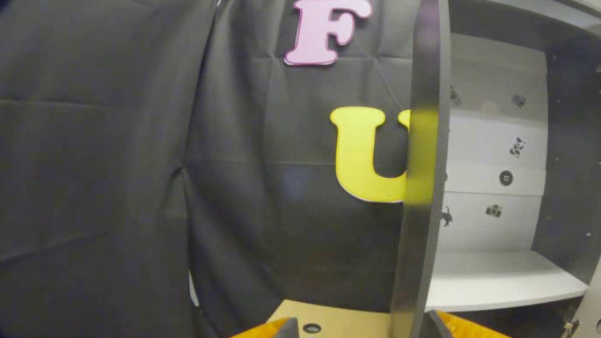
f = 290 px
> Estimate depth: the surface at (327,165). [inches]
40 inches.
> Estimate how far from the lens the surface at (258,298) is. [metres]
1.13 metres.
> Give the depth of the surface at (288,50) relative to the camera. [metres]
1.07 metres.
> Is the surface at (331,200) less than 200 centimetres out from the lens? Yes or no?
Yes.
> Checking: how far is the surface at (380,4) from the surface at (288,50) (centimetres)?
45 centimetres.
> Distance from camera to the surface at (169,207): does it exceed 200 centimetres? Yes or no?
No.
